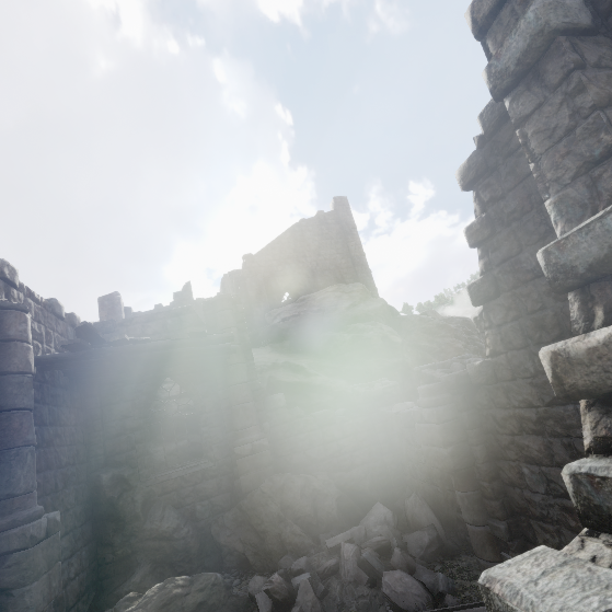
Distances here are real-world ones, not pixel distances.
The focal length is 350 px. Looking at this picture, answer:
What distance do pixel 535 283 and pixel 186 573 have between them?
1105 centimetres

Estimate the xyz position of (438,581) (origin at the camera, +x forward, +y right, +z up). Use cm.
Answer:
(685, 254, -531)

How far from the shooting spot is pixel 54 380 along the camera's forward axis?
8.56 meters

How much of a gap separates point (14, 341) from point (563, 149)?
8607 mm

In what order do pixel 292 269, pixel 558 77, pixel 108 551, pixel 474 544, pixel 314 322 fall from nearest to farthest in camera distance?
pixel 558 77
pixel 474 544
pixel 108 551
pixel 314 322
pixel 292 269

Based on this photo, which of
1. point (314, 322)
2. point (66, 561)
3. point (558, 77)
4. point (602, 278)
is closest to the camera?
point (602, 278)

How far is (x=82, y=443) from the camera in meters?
9.49

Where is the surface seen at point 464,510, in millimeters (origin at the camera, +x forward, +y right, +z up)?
(7190, 3208, -4140)

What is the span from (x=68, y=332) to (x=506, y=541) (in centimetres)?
1153

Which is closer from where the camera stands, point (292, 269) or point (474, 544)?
point (474, 544)

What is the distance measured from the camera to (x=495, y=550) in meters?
6.77

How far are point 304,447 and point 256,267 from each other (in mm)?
18140

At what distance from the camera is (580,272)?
3.19 meters

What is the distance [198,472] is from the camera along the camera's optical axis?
10.5 m

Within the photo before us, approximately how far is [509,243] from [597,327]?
298 centimetres

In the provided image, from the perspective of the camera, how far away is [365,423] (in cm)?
1195

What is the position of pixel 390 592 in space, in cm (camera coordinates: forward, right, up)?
(658, 156, -531)

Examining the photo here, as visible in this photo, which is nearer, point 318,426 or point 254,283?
point 318,426

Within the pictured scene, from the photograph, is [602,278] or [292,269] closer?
[602,278]

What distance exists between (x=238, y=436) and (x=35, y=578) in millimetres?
5804

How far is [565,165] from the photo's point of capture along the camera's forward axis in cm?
357

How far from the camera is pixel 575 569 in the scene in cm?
233

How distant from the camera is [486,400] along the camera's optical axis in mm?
6863
